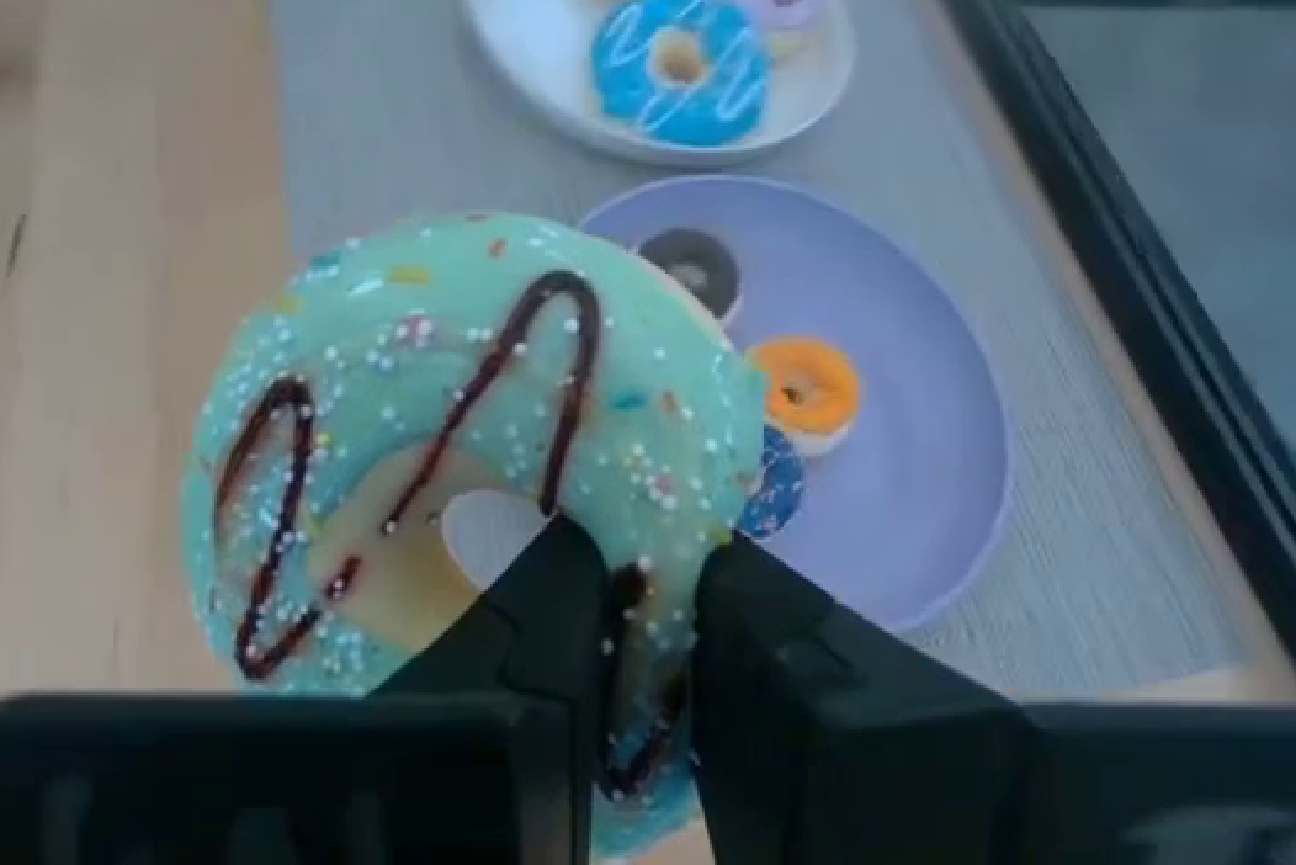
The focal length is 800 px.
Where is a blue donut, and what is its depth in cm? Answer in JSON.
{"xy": [703, 114], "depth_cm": 35.1}
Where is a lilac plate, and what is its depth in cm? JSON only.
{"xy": [888, 533], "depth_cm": 31.0}
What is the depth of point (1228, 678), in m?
0.317
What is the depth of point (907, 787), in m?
0.045
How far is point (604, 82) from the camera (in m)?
0.355
